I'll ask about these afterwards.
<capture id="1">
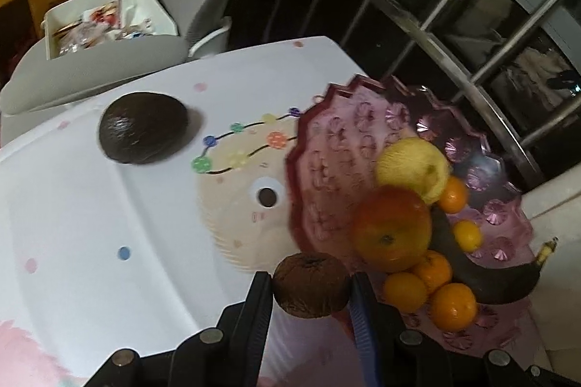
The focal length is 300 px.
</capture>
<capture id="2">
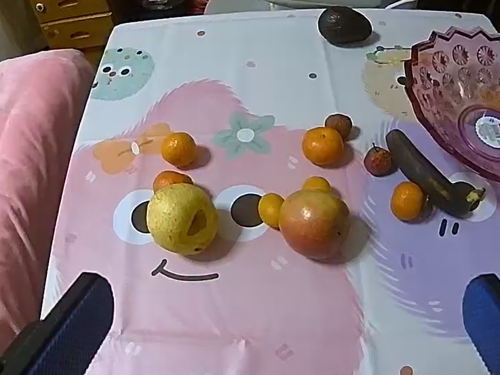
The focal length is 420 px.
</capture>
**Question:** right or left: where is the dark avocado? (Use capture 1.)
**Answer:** left

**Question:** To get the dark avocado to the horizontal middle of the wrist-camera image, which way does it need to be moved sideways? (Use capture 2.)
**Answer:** left

